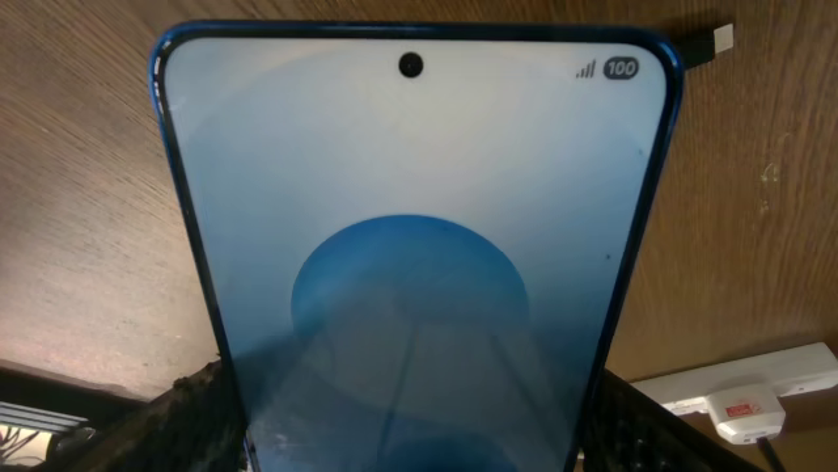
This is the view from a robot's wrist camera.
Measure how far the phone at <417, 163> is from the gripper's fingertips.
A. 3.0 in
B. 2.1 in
B
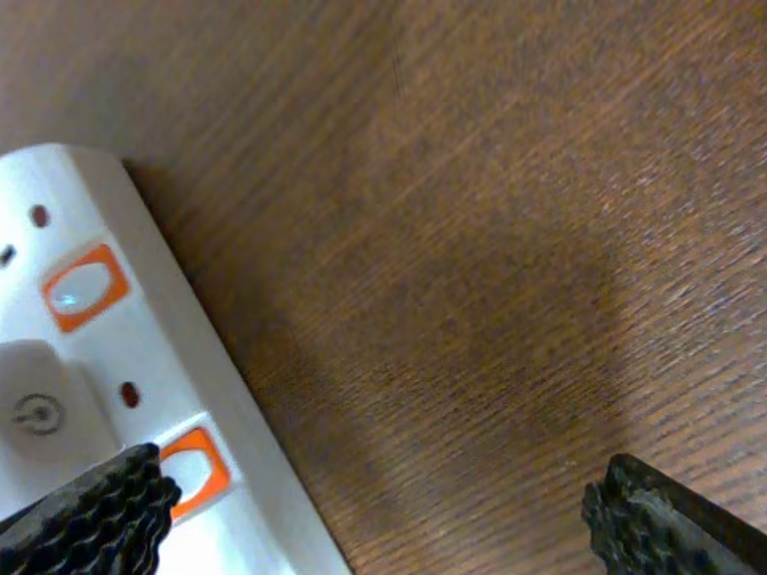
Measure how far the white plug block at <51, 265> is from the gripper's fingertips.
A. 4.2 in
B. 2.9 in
A
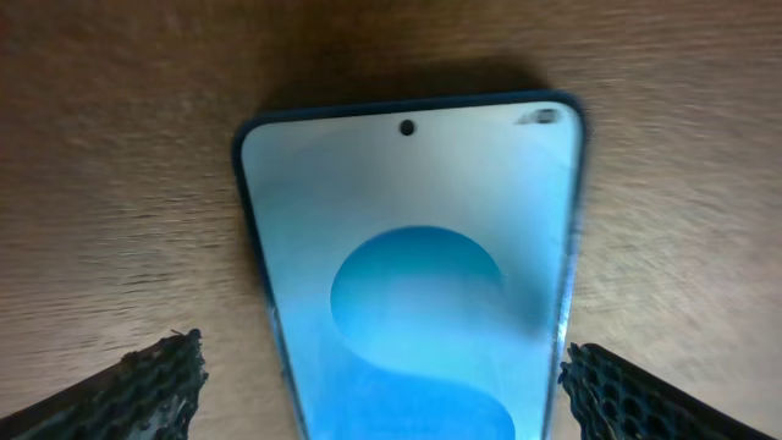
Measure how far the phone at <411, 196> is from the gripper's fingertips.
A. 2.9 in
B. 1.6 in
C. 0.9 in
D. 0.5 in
B
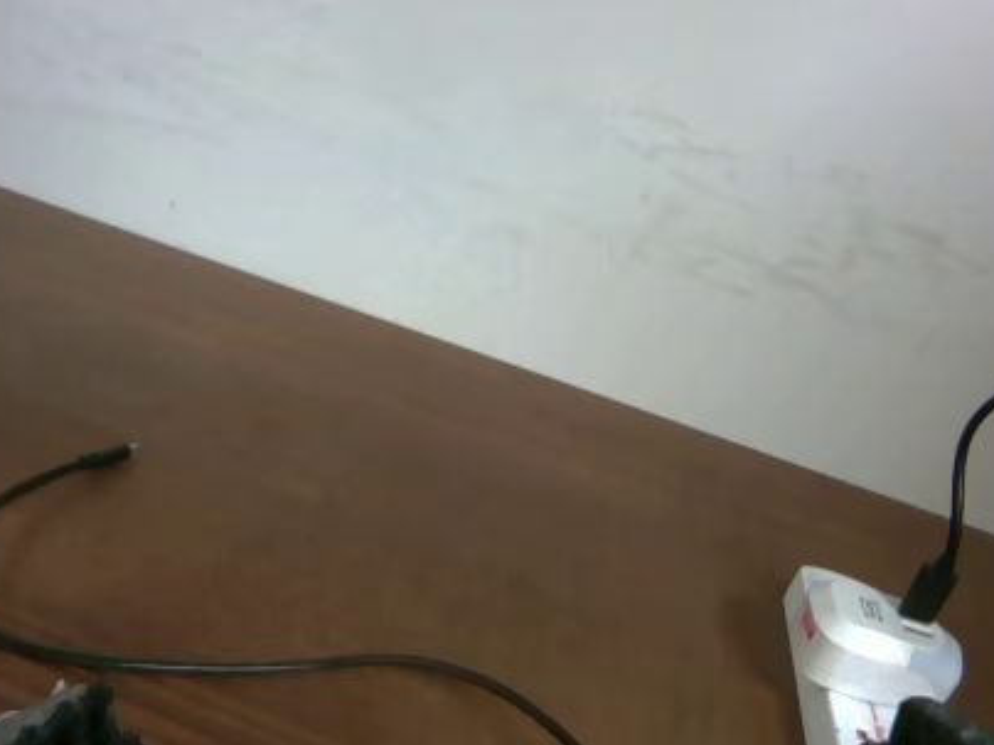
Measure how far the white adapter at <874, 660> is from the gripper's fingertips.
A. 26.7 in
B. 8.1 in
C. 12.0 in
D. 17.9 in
C
